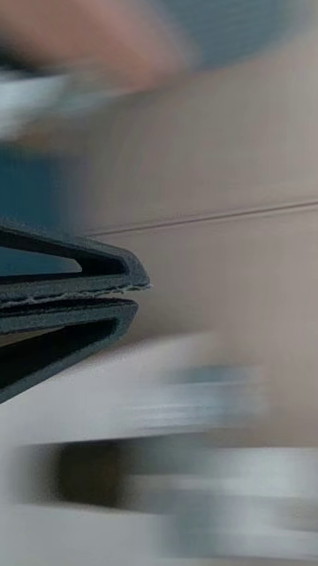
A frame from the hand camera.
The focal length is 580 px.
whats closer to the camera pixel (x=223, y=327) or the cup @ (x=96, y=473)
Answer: cup @ (x=96, y=473)
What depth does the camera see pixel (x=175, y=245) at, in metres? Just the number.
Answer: 1.52
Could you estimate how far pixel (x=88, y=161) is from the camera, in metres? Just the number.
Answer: 1.57
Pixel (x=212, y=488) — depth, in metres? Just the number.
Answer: 1.21
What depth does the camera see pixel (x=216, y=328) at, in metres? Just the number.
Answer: 1.51
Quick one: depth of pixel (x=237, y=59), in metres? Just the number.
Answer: 1.37
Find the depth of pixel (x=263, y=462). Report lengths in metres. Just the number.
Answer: 1.22
